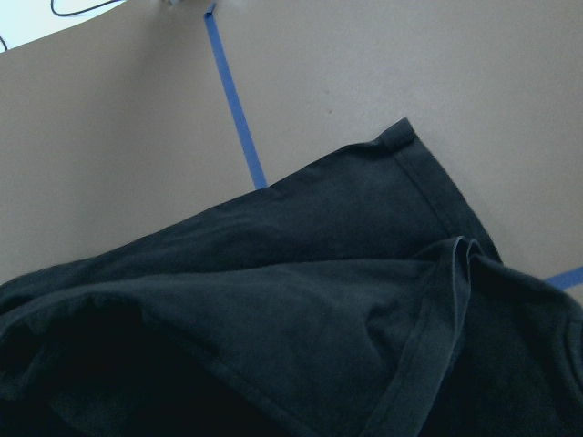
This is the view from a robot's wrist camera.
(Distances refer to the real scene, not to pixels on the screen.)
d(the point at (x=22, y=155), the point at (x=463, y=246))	0.38 metres
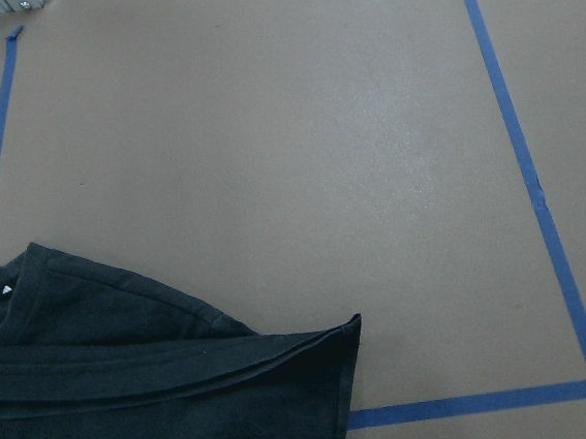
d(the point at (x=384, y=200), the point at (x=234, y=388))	0.16 metres
